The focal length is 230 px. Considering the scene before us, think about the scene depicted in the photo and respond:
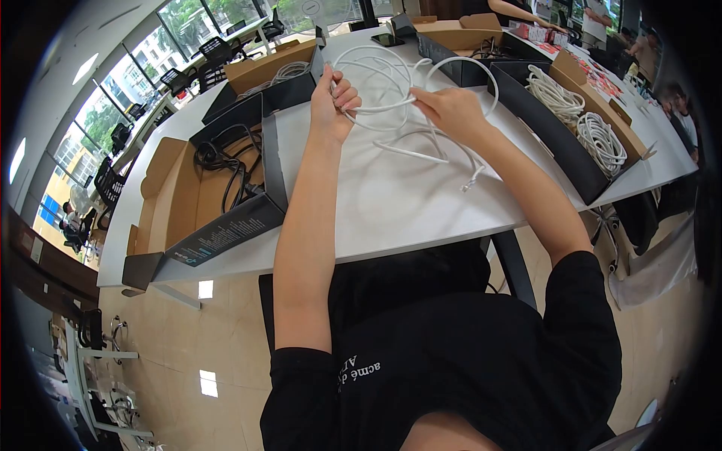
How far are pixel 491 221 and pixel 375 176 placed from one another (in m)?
0.187

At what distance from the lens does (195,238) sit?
11.39 inches

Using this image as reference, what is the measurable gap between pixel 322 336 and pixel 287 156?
333mm

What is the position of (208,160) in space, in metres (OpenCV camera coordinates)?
(-0.372, -0.171, 0.458)

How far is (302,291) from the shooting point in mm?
255

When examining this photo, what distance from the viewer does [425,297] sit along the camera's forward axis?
0.398 metres

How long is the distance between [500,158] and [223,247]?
44.7cm

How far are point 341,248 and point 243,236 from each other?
16.1 cm

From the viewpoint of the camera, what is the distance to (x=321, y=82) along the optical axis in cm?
26.2

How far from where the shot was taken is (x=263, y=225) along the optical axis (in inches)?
13.04

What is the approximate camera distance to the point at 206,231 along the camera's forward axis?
28.9cm

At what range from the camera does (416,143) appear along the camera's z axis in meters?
0.364

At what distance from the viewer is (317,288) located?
0.263 metres

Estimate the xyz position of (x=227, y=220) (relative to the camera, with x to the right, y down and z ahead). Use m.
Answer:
(-0.188, -0.013, 0.287)

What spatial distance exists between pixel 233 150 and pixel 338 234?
1.160 ft

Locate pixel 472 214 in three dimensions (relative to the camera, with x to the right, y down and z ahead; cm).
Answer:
(15.5, -2.2, 29.3)

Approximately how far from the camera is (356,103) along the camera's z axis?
0.285 m
